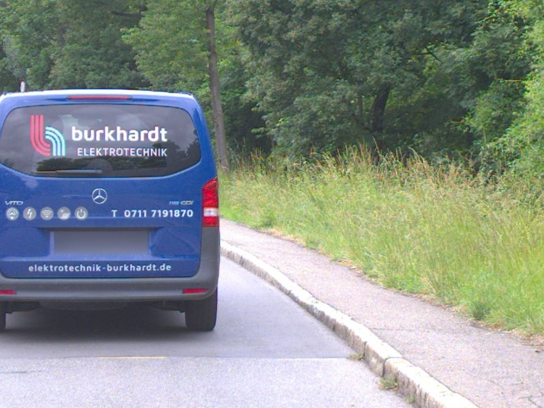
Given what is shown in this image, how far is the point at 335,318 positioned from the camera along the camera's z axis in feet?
54.8

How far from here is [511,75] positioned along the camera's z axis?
126 feet

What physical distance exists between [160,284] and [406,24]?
87.8ft

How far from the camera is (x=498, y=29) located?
3792 centimetres

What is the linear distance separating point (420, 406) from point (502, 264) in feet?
17.4

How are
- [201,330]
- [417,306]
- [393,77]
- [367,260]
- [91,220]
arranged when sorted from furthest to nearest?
[393,77] > [367,260] > [417,306] > [201,330] > [91,220]

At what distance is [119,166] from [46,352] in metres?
1.41

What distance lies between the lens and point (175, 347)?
14.5m

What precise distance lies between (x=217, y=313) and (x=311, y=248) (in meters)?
10.2

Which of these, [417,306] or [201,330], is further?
[417,306]

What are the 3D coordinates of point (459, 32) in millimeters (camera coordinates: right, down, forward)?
(3904, -3556, 42473)

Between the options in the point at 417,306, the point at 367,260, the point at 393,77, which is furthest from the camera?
the point at 393,77

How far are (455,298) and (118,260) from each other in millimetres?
4546

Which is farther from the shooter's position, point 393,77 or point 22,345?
point 393,77

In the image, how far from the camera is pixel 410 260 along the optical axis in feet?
67.8

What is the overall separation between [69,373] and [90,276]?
4.48 ft

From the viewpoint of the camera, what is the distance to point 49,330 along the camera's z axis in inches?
609

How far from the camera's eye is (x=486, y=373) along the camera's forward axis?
12.5 metres

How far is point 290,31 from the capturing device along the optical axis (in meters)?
41.3

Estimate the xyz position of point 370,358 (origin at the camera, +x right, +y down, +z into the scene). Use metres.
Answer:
(0.68, 1.07, 14.19)

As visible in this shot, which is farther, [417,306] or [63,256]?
[417,306]

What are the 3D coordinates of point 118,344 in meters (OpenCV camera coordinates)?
(-1.11, 1.01, 14.71)

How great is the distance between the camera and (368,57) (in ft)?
132
